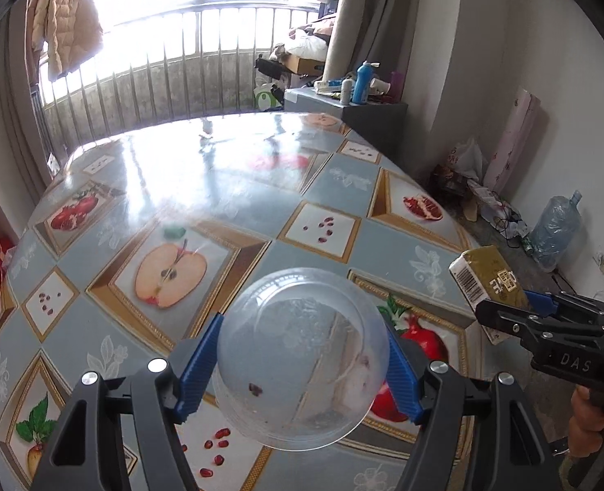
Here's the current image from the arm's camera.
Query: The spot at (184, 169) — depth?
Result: Its depth is about 30.9 centimeters.
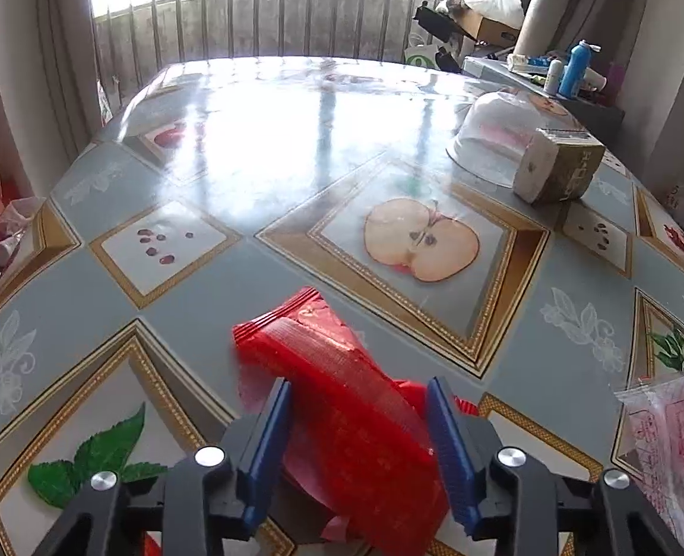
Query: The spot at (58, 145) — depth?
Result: Its depth is about 87.7 centimeters.
